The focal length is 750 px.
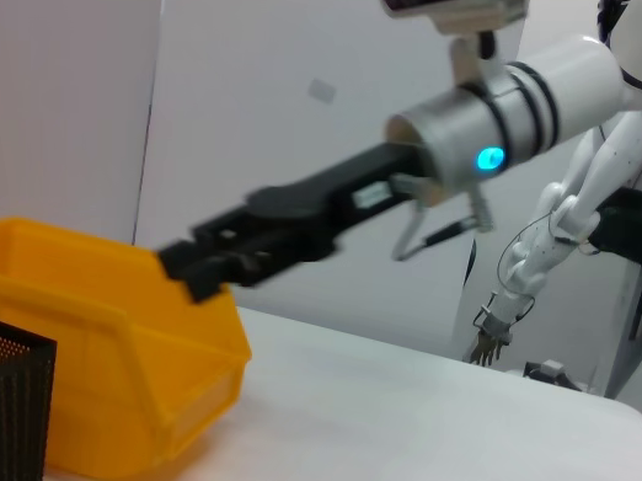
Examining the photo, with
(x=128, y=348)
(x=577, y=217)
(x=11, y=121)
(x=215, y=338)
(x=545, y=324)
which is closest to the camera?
(x=128, y=348)

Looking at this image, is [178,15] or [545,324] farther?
[545,324]

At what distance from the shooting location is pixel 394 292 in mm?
877

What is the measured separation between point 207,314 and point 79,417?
131 millimetres

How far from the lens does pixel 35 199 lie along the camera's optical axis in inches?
27.36

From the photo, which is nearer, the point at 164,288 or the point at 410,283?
the point at 164,288

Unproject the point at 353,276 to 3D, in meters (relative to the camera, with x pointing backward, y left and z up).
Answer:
(-0.882, -0.039, -0.042)

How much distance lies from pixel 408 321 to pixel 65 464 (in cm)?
48.9

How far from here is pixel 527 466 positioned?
0.60 m

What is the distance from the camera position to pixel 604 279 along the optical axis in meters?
2.46

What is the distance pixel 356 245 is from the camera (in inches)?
34.48

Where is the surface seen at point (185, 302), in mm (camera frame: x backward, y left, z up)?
(-563, 102, -46)

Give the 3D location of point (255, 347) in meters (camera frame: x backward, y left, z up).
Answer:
(-0.753, 0.066, -0.108)

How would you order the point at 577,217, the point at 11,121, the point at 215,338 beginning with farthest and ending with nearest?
the point at 577,217, the point at 11,121, the point at 215,338

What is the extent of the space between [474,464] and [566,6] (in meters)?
2.13

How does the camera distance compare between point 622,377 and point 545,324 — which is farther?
point 545,324

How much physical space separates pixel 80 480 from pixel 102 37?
462 mm

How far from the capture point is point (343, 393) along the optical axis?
677 mm

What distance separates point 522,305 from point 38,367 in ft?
5.79

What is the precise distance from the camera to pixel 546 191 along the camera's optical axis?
2.22m

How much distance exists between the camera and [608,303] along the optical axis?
2.47m

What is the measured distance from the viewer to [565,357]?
2518mm

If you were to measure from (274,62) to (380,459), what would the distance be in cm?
47.9
